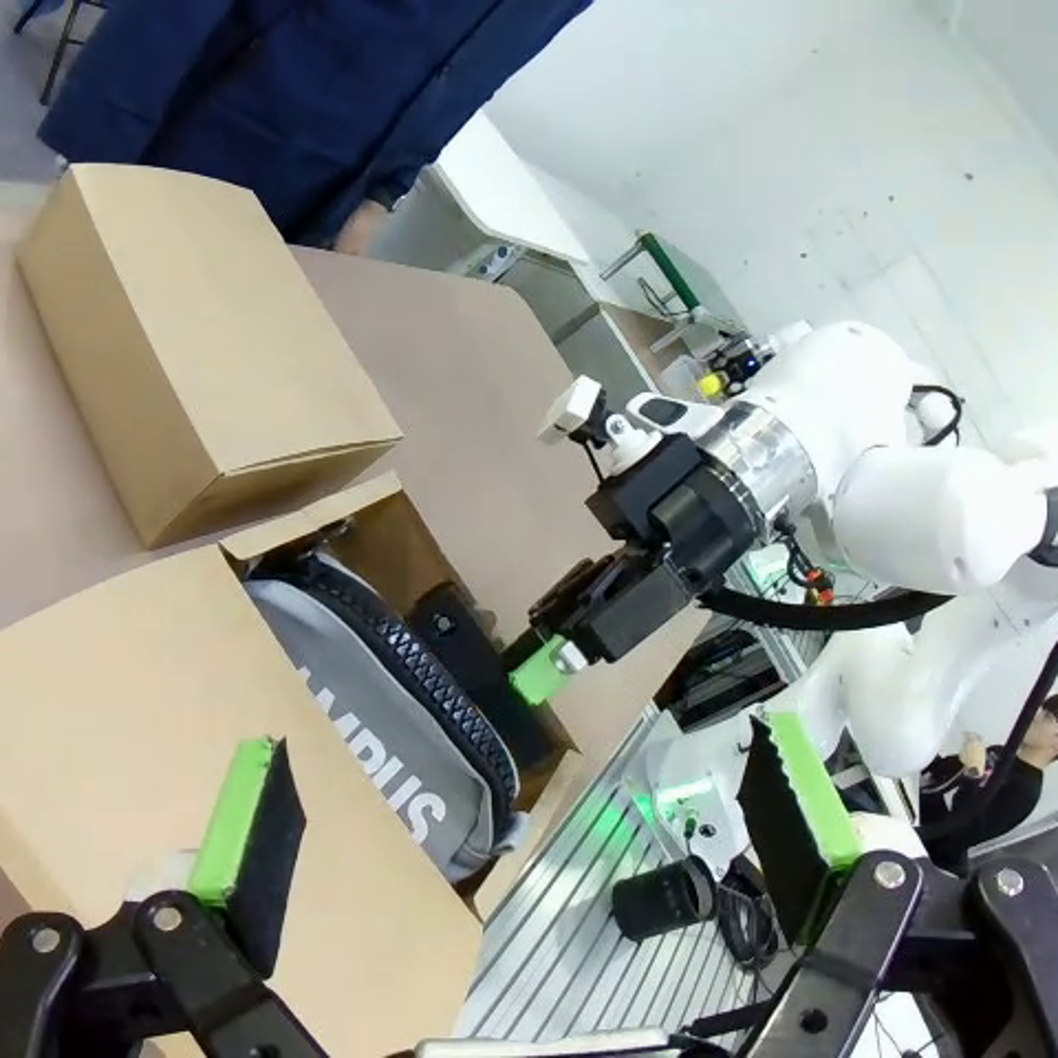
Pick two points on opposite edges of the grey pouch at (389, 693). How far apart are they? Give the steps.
True size ≈ 19.7 cm
Endpoints: (296, 559), (500, 851)
Size in the image = √((500 - 296)² + (851 - 559)²) = 356 px
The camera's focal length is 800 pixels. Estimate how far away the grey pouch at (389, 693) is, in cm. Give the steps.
Distance = focal length · true size / size in the image = 800 · 19.7 / 356 = 44.3 cm
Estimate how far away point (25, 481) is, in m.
0.41
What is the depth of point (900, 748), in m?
0.82
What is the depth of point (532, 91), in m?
2.41
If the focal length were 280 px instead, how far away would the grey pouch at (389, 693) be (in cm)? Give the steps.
Distance = focal length · true size / size in the image = 280 · 19.7 / 356 = 15.5 cm
